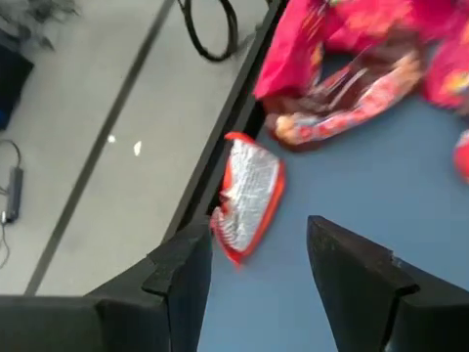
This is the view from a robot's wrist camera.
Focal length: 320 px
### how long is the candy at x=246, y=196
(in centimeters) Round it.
It's about 7 cm long.

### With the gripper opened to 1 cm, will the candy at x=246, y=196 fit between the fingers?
No.

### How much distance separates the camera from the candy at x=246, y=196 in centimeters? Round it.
It's about 16 cm away.

